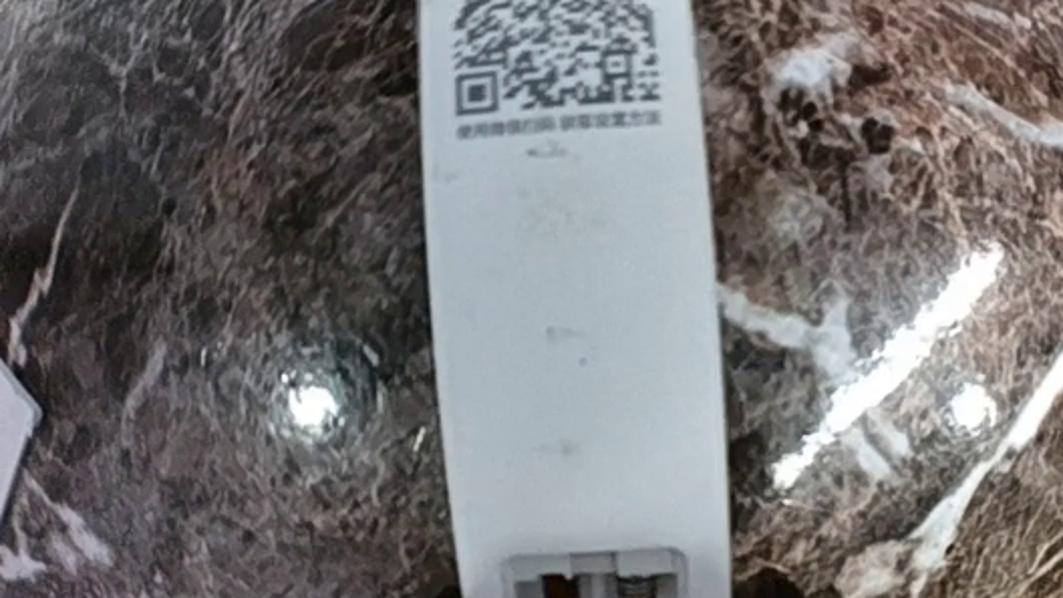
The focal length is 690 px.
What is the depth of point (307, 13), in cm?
10.4
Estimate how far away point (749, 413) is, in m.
0.103
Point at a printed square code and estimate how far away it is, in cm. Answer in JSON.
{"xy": [554, 17], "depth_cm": 8.3}
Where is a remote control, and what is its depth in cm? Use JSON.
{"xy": [566, 307], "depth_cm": 8.3}
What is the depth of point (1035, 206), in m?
0.102
